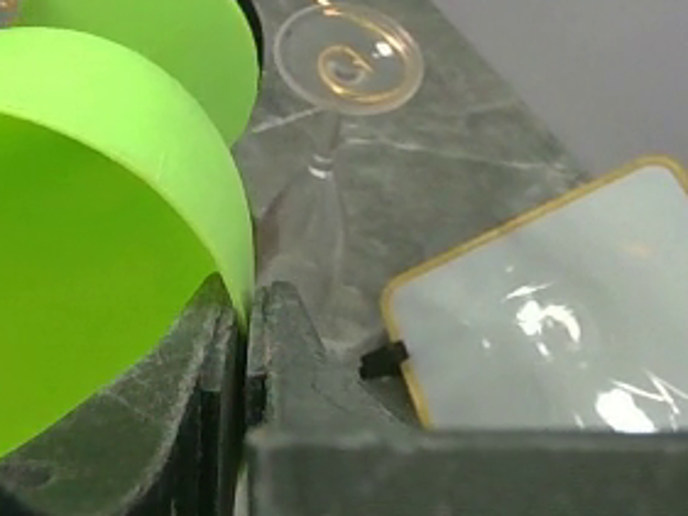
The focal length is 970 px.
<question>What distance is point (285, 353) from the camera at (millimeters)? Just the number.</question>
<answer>109</answer>
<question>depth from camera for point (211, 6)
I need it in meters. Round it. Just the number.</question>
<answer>0.27</answer>
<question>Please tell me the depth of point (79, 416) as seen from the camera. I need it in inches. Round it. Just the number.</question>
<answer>4</answer>
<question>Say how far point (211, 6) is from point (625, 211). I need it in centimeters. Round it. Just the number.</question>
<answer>40</answer>
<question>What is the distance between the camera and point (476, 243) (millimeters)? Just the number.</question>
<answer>641</answer>
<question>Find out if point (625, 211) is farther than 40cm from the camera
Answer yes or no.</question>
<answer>Yes.</answer>
